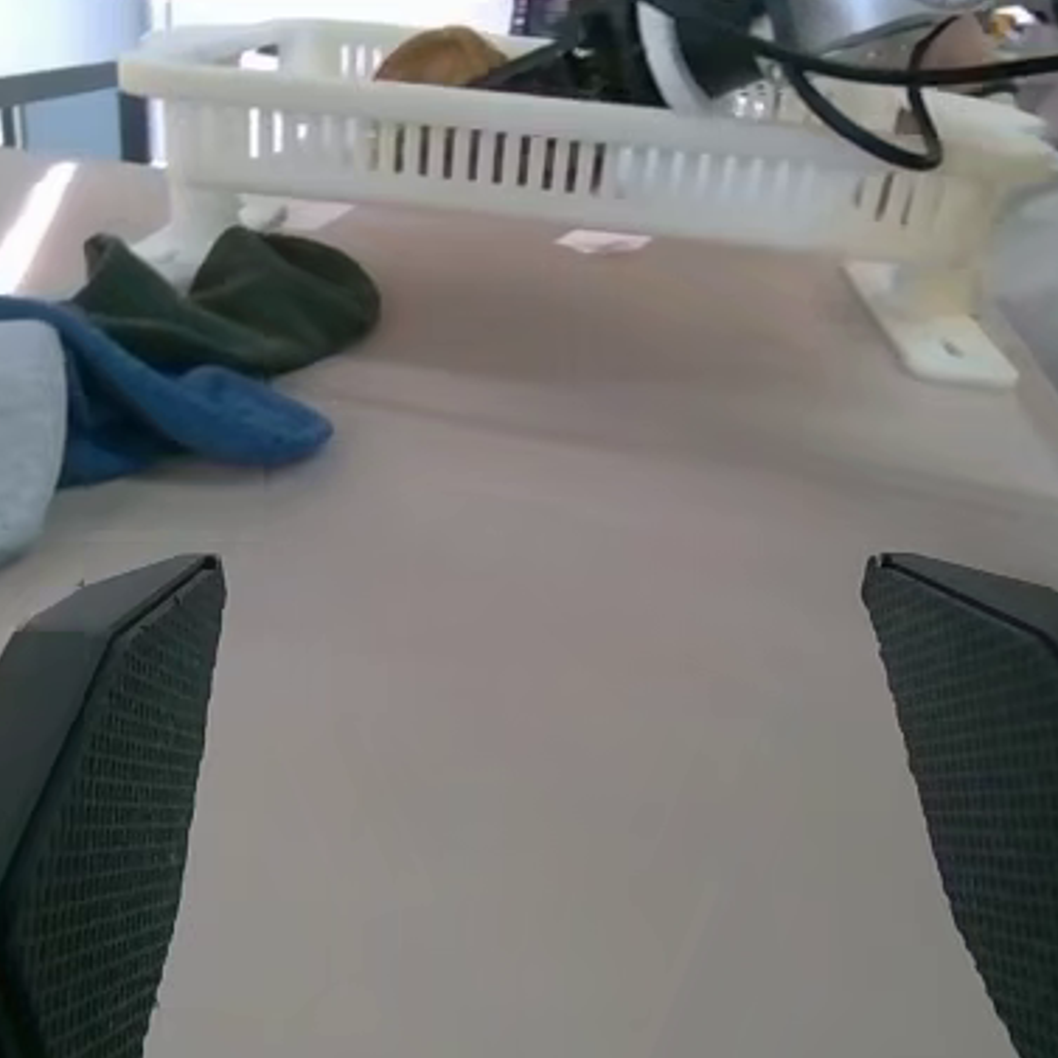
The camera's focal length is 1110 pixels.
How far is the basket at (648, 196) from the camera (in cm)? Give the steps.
Actual size ≈ 30.9 cm
Edge pixels: (163, 129), (986, 243)
Size in pixels = √((986 - 163)² + (243 - 129)²) = 831 px
Distance from the camera = focal length · actual size / size in pixels = 1110 · 30.9 / 831 = 41.3 cm
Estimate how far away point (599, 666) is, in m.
0.259
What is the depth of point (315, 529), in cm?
31.1
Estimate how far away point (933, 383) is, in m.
0.453
